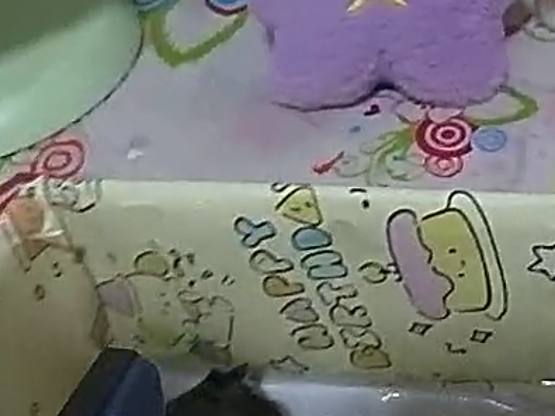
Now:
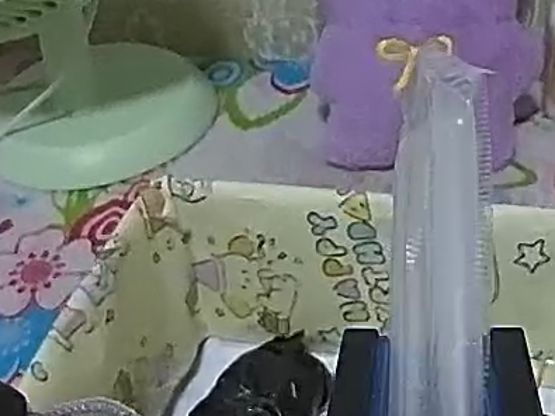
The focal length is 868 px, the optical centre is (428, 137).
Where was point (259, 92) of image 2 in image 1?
[191, 15]
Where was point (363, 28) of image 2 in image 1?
out of view
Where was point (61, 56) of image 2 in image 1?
out of view
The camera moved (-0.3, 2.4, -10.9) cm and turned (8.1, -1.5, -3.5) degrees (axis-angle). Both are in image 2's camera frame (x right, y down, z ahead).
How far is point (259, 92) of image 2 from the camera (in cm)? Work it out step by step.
In image 1: (191, 15)
Lens distortion: too large to triangulate
Depth ≈ 62.6 cm
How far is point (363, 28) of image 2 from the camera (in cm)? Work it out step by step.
In image 1: out of view, so can't triangulate
Depth ≈ 51.6 cm
